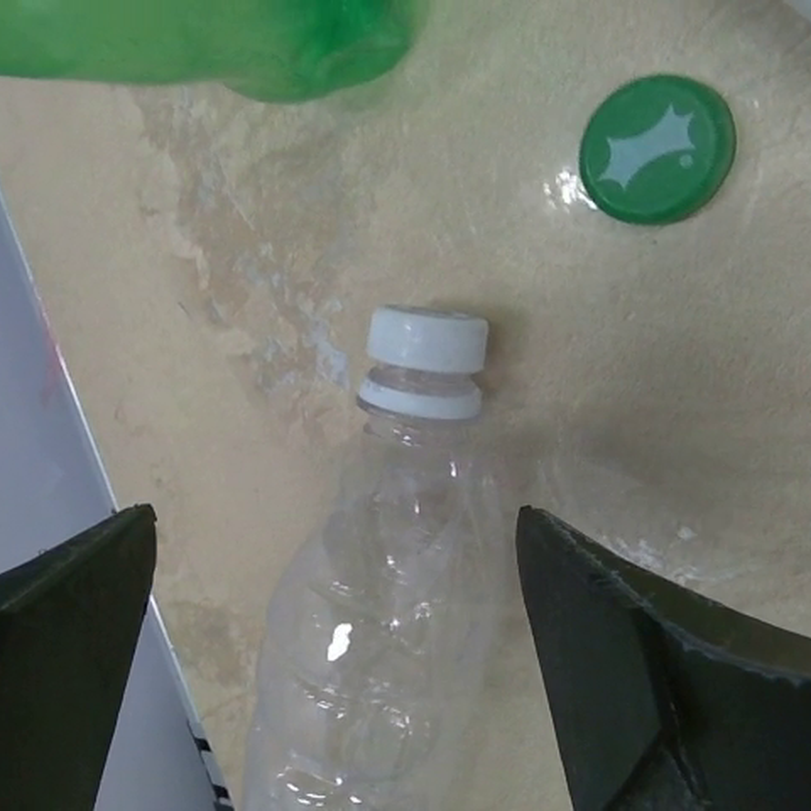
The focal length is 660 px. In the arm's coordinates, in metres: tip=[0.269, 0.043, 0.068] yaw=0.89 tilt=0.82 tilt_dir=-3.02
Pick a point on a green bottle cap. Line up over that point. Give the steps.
Green bottle cap: pixel (658, 144)
Going straight down, the gripper lands at: (407, 477)
Gap right in the picture ~ 0.048 m
Gap up in the picture ~ 0.080 m
Picture right, in the arm's axes = (cos(yaw), sin(yaw)) = (cos(0.89), sin(0.89)) = (0.629, 0.777)
Picture up, in the arm's axes = (-sin(yaw), cos(yaw)) = (-0.777, 0.629)
Move = gap right * picture right + gap up * picture up = 0.048 * (0.629, 0.777) + 0.080 * (-0.777, 0.629) = (-0.032, 0.088) m
New position = tip + move = (0.269, 0.043) + (-0.032, 0.088) = (0.237, 0.131) m
Length of the move = sqrt((-0.032)**2 + 0.088**2) = 0.094 m
Lined up to begin with (within 0.02 m)? 0.094 >= 0.02, so no
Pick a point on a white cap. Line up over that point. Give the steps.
White cap: pixel (418, 338)
Going straight down, the gripper lands at: (407, 477)
Gap right in the picture ~ 0.004 m
Gap up in the picture ~ 0.038 m
Picture right, in the arm's axes = (cos(yaw), sin(yaw)) = (cos(0.89), sin(0.89)) = (0.629, 0.777)
Picture up, in the arm's axes = (-sin(yaw), cos(yaw)) = (-0.777, 0.629)
Move = gap right * picture right + gap up * picture up = 0.004 * (0.629, 0.777) + 0.038 * (-0.777, 0.629) = (-0.027, 0.027) m
New position = tip + move = (0.269, 0.043) + (-0.027, 0.027) = (0.242, 0.070) m
Length of the move = sqrt((-0.027)**2 + 0.027**2) = 0.038 m
Lined up to begin with (within 0.02 m)? 0.038 >= 0.02, so no
